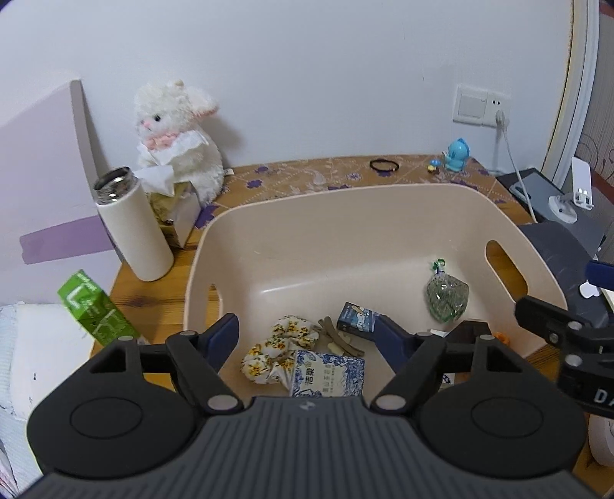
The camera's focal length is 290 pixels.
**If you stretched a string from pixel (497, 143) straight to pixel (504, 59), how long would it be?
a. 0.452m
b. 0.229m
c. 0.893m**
b

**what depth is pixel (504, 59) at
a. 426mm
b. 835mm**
a

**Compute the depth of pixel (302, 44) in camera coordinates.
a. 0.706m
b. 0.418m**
b

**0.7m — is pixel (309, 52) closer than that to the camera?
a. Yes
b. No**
a

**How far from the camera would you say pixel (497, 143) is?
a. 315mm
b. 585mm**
b

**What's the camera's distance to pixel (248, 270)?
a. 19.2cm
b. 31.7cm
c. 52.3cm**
b

